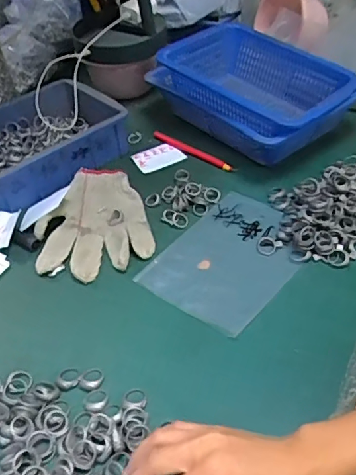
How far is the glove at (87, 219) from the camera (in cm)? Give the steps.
Opposite edges: (34, 230), (151, 231)
True size ≈ 15.3 cm
Size in pixels = √((151 - 34)² + (231 - 230)²) = 117 px
Focal length ≈ 480 px
Depth = focal length × true size / size in pixels = 480 × 15.3 / 117 = 62.8 cm
